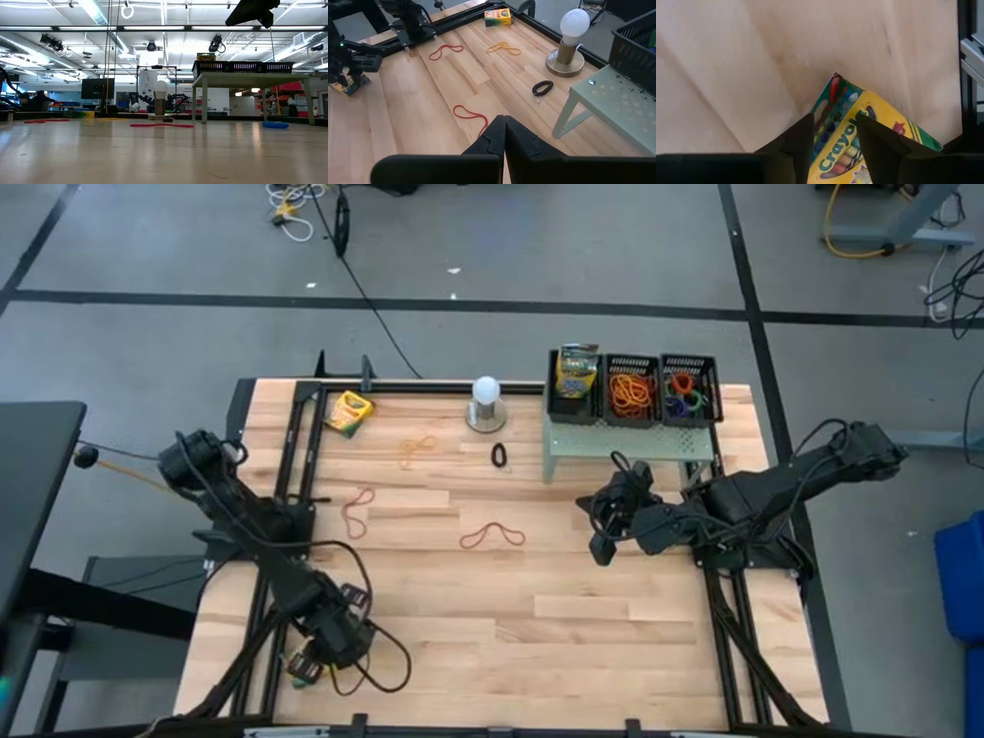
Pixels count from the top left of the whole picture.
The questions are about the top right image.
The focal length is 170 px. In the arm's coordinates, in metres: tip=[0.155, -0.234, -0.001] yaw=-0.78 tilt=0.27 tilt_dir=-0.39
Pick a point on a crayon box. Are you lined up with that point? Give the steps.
Crayon box: pixel (849, 132)
Going straight down, the gripper lands at: (836, 122)
Gap right in the image ≈ 0.002 m
Gap up in the image ≈ 0.001 m
Image right, in the arm's axes = (cos(yaw), sin(yaw)) = (cos(-0.78), sin(-0.78)) = (0.711, -0.703)
Image up, in the arm's axes = (-sin(yaw), cos(yaw)) = (0.703, 0.711)
Move = gap right × image right + gap up × image up = 0.002 × (0.711, -0.703) + 0.001 × (0.703, 0.711) = (0.002, -0.001) m
New position = tip + move = (0.155, -0.234) + (0.002, -0.001) = (0.157, -0.235) m
Length of the move = √(0.002² + (-0.001)²) = 0.002 m
Lined up (within 0.02 m)? 0.002 < 0.02, so yes
